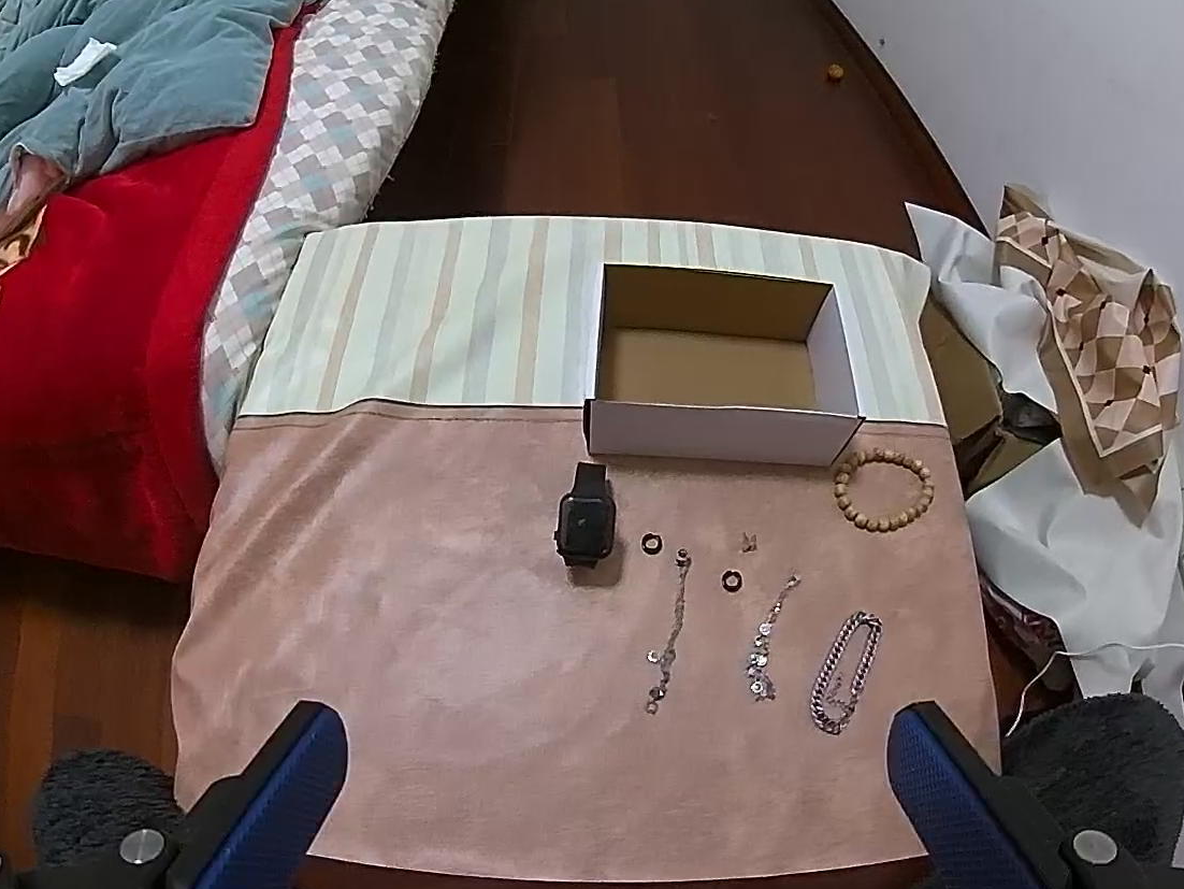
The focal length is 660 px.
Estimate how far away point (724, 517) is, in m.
0.446
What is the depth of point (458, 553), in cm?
42.8
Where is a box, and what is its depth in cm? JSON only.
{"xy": [712, 363], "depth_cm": 49.5}
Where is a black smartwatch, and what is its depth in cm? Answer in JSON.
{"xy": [587, 508], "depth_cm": 39.3}
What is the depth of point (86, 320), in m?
0.428
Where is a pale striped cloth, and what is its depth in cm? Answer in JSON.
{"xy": [390, 310], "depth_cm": 50.8}
